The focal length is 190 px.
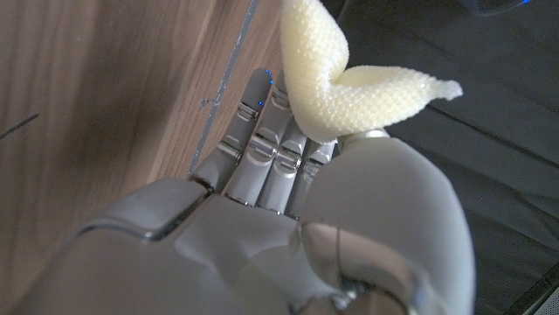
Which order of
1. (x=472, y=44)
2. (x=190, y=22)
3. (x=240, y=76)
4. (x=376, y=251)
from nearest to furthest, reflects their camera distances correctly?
(x=376, y=251) → (x=190, y=22) → (x=240, y=76) → (x=472, y=44)

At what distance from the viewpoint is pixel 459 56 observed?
16.62 inches

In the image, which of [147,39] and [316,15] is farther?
[147,39]

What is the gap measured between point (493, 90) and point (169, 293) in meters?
0.640

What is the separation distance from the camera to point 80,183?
0.505ft

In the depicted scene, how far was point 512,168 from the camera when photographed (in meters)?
0.445

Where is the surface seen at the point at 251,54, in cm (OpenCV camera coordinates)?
(-5.0, -16.3, 31.2)

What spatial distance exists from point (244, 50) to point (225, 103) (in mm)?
78

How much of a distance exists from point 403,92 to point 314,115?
3.1 centimetres

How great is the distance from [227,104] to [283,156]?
243 millimetres

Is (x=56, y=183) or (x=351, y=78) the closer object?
(x=351, y=78)

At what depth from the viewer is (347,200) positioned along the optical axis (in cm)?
5.9

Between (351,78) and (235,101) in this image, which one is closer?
(351,78)

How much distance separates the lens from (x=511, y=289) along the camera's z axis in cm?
50.1

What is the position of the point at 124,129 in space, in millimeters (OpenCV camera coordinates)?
(-136, -27, 167)

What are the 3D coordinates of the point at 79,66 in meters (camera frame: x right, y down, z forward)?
(-0.124, -0.055, 0.118)

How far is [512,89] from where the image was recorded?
0.417 metres

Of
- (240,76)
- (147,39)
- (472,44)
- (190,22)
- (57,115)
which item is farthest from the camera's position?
(472,44)

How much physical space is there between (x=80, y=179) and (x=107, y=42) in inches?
3.91

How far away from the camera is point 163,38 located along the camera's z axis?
0.523 feet

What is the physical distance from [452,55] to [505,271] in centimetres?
51.6

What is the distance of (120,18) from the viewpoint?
0.415ft

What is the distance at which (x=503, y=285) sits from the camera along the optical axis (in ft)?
1.650
